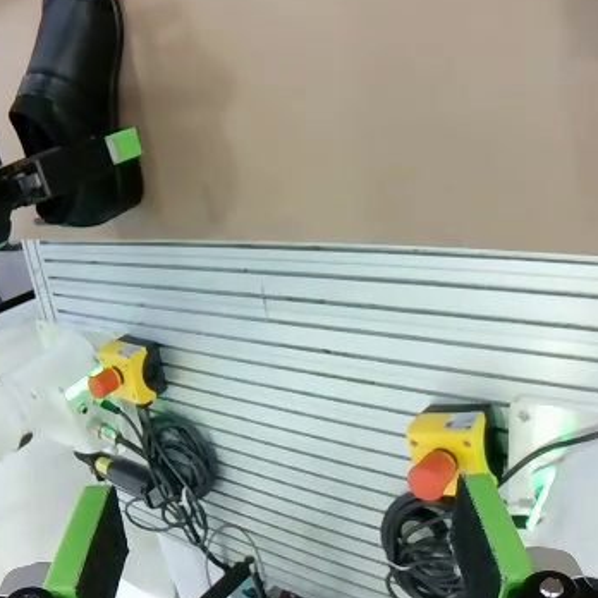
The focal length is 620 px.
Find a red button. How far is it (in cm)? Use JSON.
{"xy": [437, 471], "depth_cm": 55.1}
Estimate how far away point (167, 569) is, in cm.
117.1
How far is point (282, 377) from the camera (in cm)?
75.6
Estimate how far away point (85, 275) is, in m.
0.93
